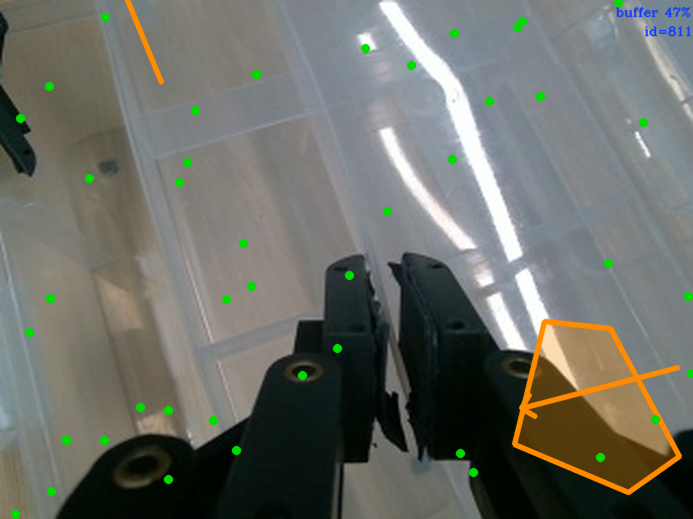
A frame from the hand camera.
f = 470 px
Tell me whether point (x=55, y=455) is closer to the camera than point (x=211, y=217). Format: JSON {"value": true}
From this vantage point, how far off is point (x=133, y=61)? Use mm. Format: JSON {"value_mm": 343}
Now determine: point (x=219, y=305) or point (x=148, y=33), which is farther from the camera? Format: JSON {"value": "point (x=148, y=33)"}
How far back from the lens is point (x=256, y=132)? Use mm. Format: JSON {"value_mm": 335}
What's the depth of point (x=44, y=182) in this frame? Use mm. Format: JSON {"value_mm": 309}
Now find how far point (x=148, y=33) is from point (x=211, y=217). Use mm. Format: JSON {"value_mm": 159}
